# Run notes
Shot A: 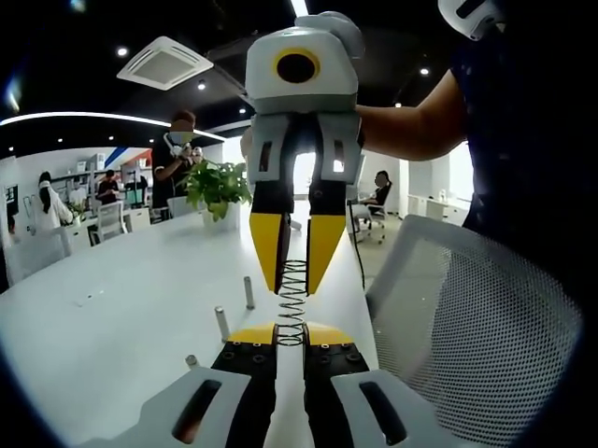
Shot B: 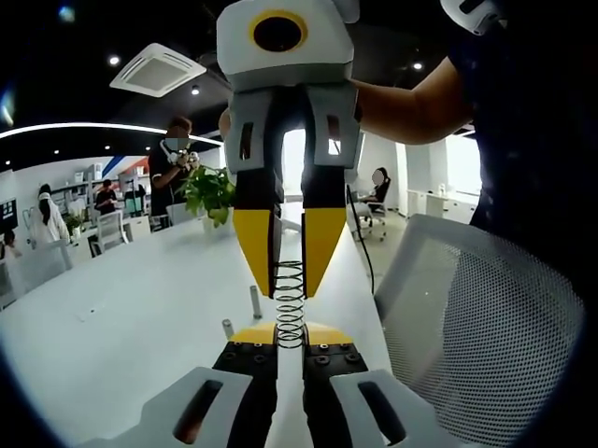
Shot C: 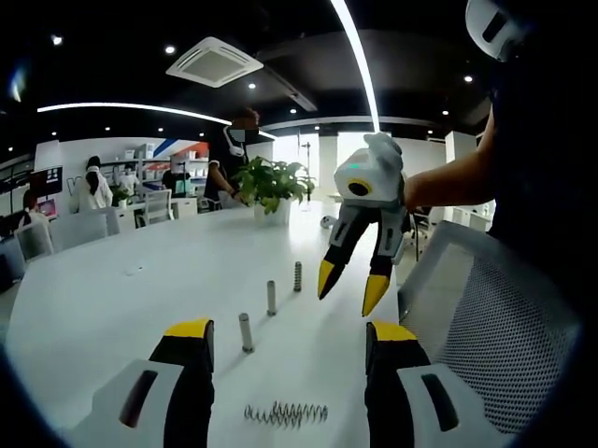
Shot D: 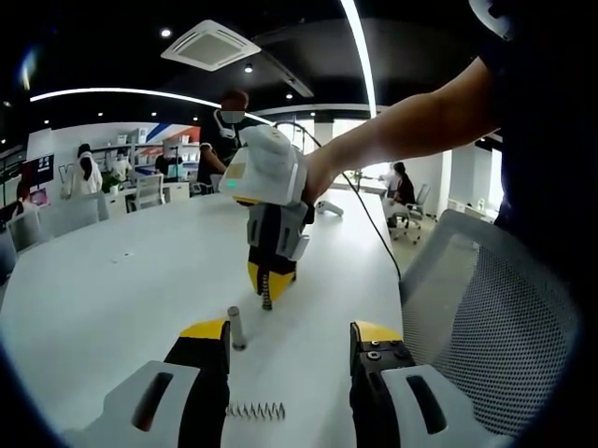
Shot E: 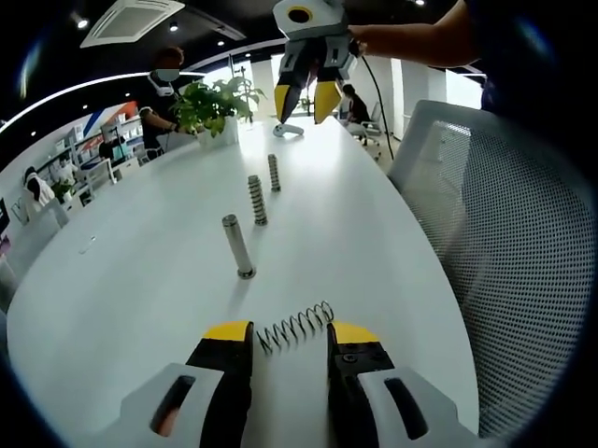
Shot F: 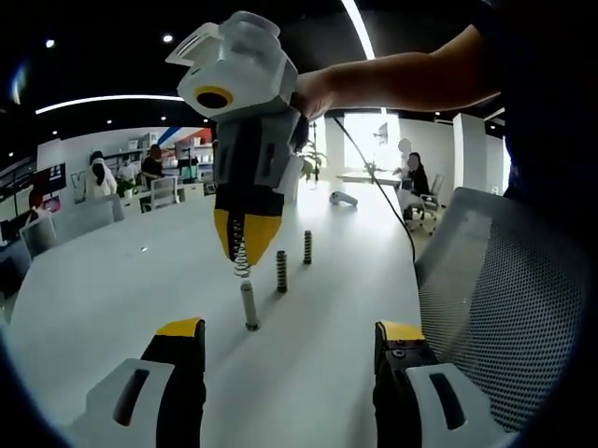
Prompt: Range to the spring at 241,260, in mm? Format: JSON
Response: {"value_mm": 167}

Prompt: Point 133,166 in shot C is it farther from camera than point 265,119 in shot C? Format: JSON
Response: {"value": false}

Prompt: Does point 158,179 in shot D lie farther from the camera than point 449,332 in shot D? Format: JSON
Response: {"value": true}

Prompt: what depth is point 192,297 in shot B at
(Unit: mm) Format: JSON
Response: {"value_mm": 365}

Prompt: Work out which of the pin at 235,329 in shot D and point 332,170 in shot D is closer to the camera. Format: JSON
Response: {"value": "pin at 235,329 in shot D"}

